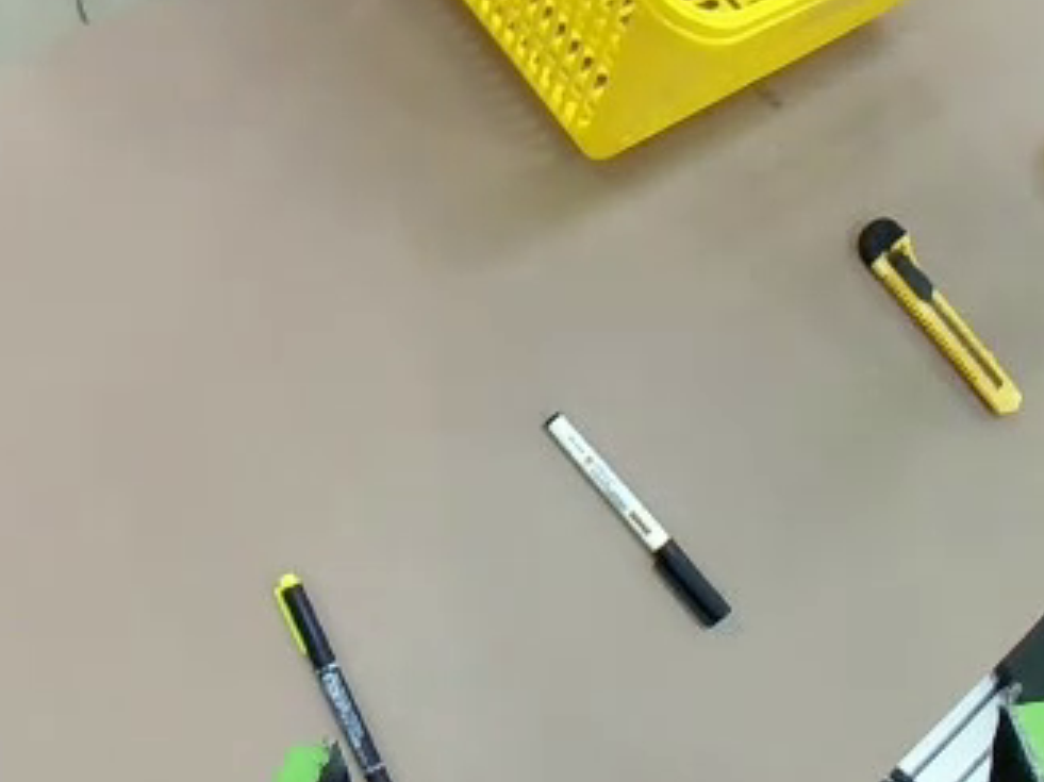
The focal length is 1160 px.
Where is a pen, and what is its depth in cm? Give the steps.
Location: (672, 560)
Edges: (551, 418), (721, 622)
Size in the image = sqrt((721 - 551)^2 + (622 - 418)^2) = 266 px
Actual size ≈ 13.7 cm
Distance = focal length * actual size / size in the image = 1160 * 13.7 / 266 = 59.7 cm
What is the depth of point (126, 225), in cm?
56.6
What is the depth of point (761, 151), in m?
0.70
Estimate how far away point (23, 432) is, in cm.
51.9
